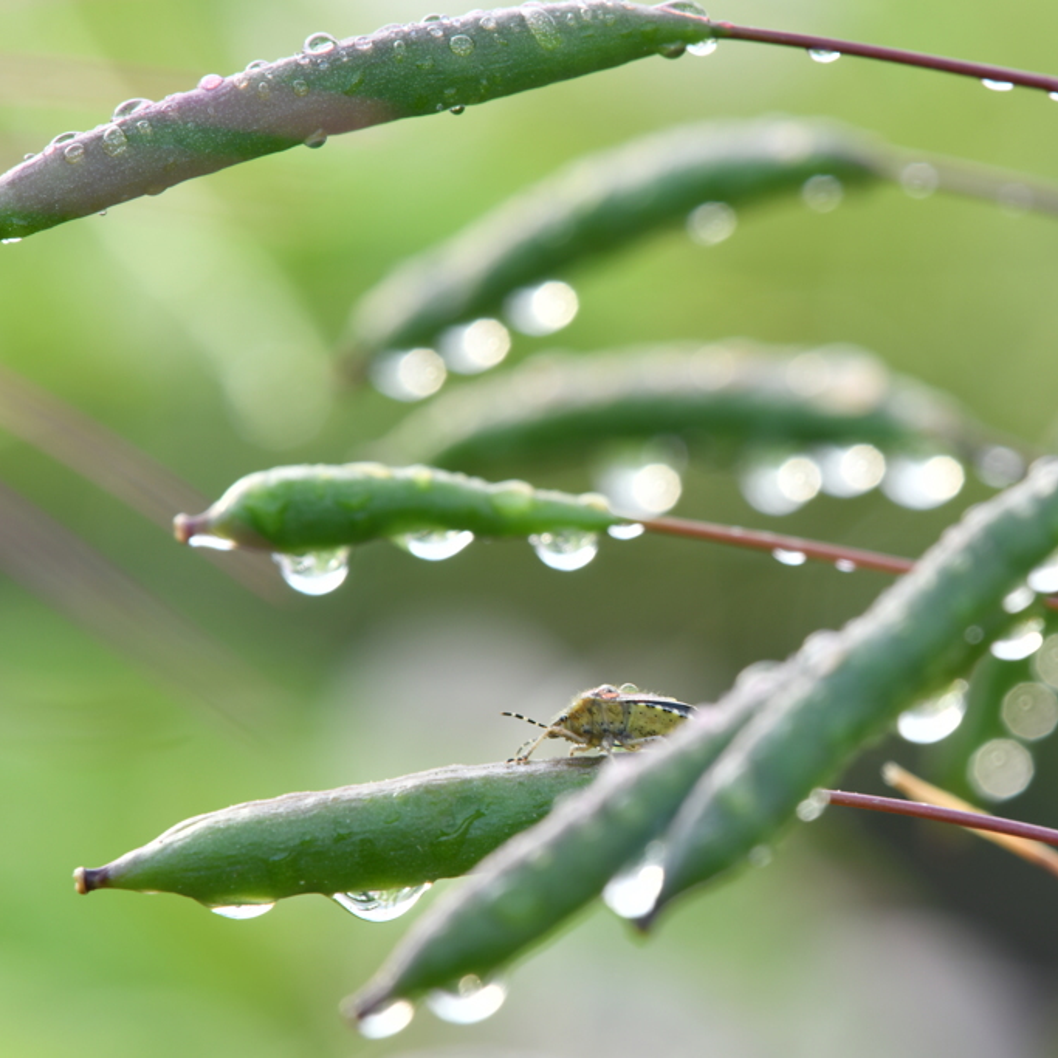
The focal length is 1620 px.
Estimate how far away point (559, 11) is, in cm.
6.3
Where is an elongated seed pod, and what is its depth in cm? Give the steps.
Pixel: (683, 408)
Edges: (378, 446), (982, 426)
Span in the image = √((982 − 378)² + (446 − 426)²) = 604 px
Real span ≈ 3.7 cm
Depth = focal length × real span / span in the image = 1620 × 3.7 / 604 = 9.9 cm
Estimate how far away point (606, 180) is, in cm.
9.7
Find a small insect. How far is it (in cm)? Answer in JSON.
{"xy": [609, 721], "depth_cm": 7.5}
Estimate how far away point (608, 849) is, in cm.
5.2
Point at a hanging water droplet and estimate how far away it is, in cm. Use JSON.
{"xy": [381, 902], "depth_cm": 6.2}
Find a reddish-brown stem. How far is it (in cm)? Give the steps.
Pixel: (779, 542)
Edges: (637, 521), (910, 566)
Span in the image = √((910 − 637)² + (566 − 521)²) = 277 px
Real span ≈ 1.3 cm
Depth = focal length × real span / span in the image = 1620 × 1.3 / 277 = 7.6 cm
